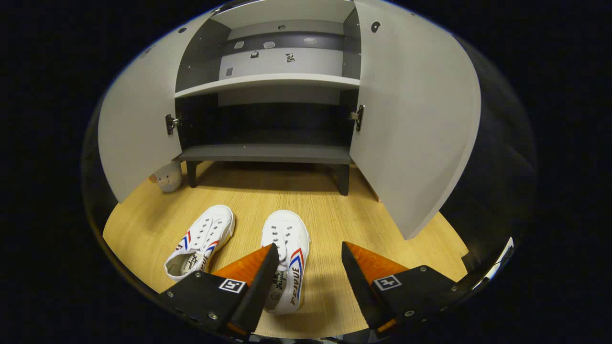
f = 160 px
I need to know if the shoe cabinet near <267, 153> is closer than 6.6 inches to the camera. Yes or no? Answer: No
Could you figure out which of the surface at <207, 258> and the surface at <191, 175> is farther away? Answer: The surface at <191, 175>
Find which of the surface at <180, 159> and the surface at <345, 138> lies farther from the camera. Answer: The surface at <345, 138>
Is the surface at <355, 155> at less than 25 inches from the camera? Yes or no? Answer: Yes
